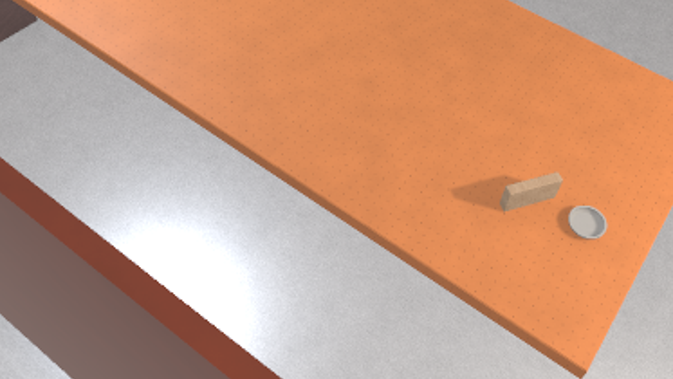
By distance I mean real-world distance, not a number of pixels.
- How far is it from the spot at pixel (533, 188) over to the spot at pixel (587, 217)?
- 10.3 centimetres.
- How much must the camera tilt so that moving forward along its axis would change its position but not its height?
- 56 degrees.
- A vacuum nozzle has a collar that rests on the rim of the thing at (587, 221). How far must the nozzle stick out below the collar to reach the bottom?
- 0.8 centimetres.
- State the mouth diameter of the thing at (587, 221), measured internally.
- 5.0 centimetres.
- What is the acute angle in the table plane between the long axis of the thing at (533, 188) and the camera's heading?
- 73 degrees.
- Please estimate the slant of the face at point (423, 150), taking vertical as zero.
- 90 degrees.
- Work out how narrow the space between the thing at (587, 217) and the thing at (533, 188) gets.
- 3.3 centimetres.
